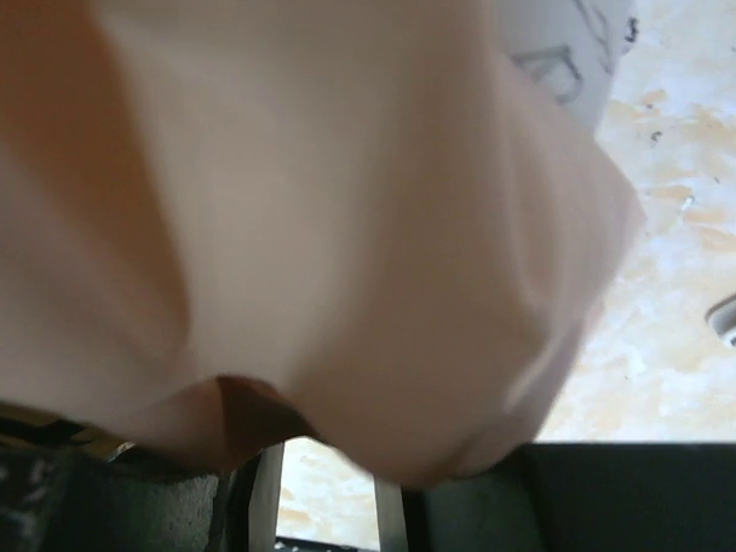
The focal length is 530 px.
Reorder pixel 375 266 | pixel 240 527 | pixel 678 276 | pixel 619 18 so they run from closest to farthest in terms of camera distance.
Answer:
pixel 240 527 < pixel 375 266 < pixel 619 18 < pixel 678 276

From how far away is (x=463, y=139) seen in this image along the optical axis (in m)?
0.109

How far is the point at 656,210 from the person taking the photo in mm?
173

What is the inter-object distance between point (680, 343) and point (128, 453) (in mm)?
216

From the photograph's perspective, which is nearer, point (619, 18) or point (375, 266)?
point (375, 266)

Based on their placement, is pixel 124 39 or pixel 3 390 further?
pixel 124 39

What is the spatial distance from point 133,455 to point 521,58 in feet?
0.393

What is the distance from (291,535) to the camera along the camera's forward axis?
28.3 centimetres

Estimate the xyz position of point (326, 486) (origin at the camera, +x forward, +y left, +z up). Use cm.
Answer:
(25.5, 2.1, -10.3)

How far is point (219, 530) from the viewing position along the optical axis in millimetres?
59

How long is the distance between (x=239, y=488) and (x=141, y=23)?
3.62 inches

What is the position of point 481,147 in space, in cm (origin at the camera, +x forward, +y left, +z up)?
(10.9, -2.3, 2.7)

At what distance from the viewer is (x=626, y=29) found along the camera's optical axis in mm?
135

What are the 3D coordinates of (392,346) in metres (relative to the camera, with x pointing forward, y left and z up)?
(0.092, -0.004, -0.012)

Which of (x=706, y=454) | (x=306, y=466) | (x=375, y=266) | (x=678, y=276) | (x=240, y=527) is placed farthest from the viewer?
(x=306, y=466)

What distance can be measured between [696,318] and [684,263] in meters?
0.033

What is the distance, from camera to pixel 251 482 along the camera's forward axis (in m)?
0.079

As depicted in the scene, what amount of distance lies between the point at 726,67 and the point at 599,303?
0.264 feet

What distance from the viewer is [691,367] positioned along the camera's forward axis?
227mm

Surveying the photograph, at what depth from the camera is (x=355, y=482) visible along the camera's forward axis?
255mm

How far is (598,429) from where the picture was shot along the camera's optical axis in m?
0.248

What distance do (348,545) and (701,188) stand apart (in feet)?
0.821

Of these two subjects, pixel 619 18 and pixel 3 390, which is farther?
pixel 619 18
